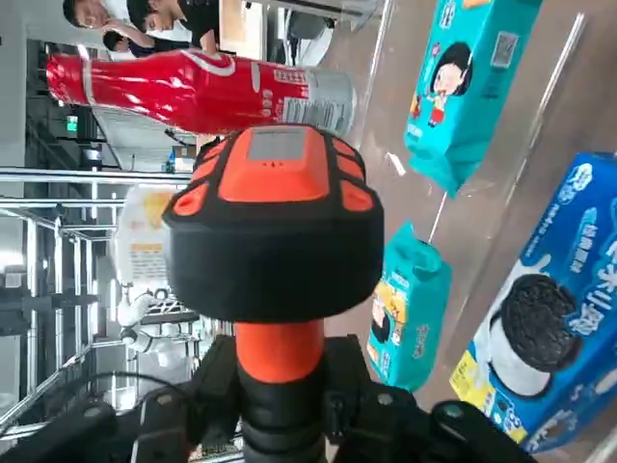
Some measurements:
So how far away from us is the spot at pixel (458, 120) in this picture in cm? 19.9
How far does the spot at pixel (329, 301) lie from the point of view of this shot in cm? 8.5
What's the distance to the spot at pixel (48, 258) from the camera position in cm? 355.5
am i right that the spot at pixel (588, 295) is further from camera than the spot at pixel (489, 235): Nope
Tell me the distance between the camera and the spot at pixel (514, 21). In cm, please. 18.2
